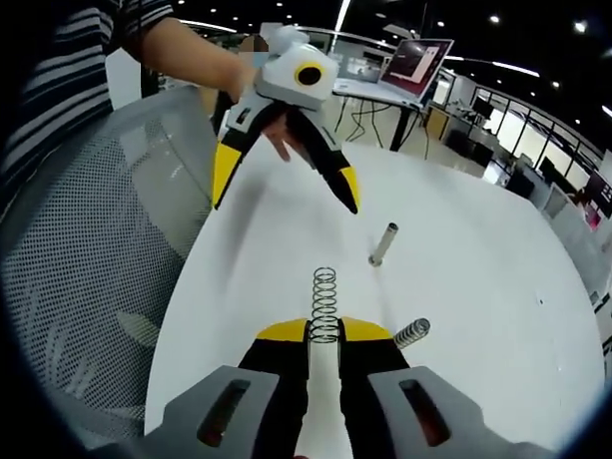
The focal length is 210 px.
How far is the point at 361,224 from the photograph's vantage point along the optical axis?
0.29 meters

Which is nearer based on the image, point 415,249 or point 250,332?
point 250,332

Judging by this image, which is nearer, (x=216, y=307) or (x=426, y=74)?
(x=216, y=307)

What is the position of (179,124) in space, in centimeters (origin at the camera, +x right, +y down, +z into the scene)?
(-18.3, -14.9, 23.5)

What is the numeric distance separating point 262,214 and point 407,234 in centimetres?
20.8

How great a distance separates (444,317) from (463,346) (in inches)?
1.76

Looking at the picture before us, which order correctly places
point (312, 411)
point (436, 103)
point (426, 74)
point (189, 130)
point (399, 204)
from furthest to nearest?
1. point (436, 103)
2. point (426, 74)
3. point (399, 204)
4. point (189, 130)
5. point (312, 411)

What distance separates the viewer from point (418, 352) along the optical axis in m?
0.16

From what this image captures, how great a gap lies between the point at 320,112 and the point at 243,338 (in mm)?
245

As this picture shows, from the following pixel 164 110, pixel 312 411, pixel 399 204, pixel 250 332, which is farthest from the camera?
pixel 399 204

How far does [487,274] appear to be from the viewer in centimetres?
23.7

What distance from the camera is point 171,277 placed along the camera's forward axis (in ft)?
0.71

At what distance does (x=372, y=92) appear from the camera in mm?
480

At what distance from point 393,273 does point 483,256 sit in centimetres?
20.4

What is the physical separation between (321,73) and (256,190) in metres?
0.20

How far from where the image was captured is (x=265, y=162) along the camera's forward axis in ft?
1.27

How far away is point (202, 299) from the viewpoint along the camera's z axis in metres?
0.18

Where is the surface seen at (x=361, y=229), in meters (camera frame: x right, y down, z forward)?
(0.075, -0.001, 0.279)

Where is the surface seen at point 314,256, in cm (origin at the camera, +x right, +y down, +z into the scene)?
(1.0, 3.1, 23.6)

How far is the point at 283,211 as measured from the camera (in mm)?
287

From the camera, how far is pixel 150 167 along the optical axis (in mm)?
200

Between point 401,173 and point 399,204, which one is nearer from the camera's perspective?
point 399,204

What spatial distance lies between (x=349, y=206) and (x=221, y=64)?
0.25 metres
